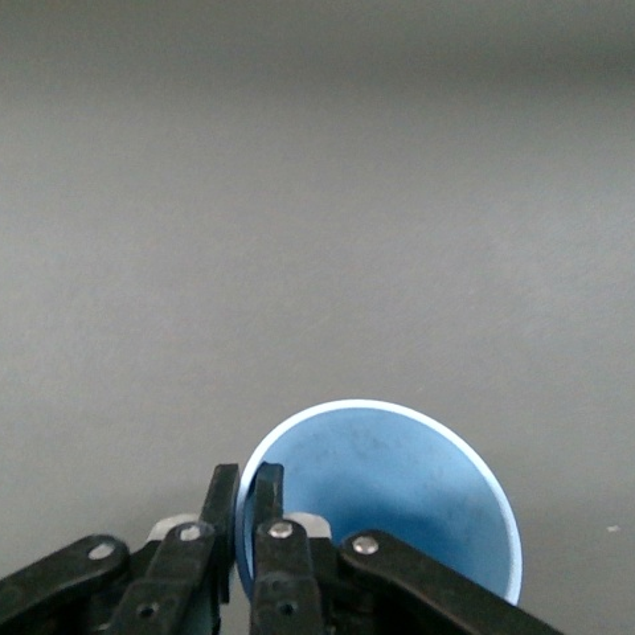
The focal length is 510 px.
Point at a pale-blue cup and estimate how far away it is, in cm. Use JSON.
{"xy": [367, 463], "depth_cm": 18.1}
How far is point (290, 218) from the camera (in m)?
0.335
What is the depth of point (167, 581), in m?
0.094
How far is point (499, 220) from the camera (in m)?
0.341
